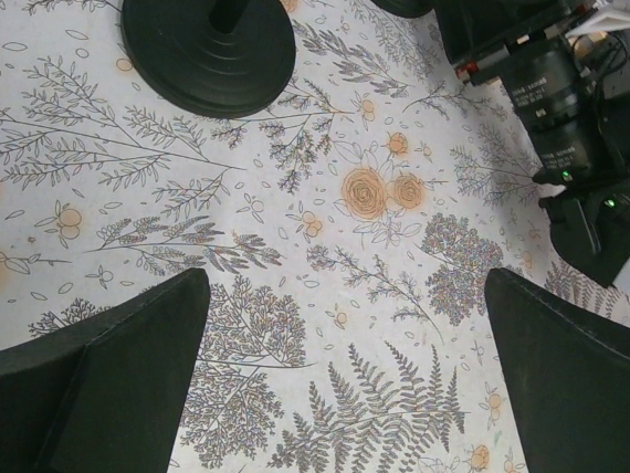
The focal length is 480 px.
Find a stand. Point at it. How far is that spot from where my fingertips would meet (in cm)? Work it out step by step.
Where the fingertips would meet: pixel (350, 272), depth ≈ 14.9 cm
Stand: pixel (209, 42), depth ≈ 29.5 cm
Forward = object depth - fingertip depth = 29.5 - 14.9 = 14.6 cm
Right of the fingertips ≈ -9.0 cm
Down from the fingertips ≈ -12.5 cm
Distance = sqrt(forward^2 + right^2 + down^2) = sqrt(14.6^2 + (-9.0)^2 + (-12.5)^2) = 21.2 cm
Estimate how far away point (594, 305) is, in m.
0.475
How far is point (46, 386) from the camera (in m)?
0.069
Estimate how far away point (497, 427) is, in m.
0.379
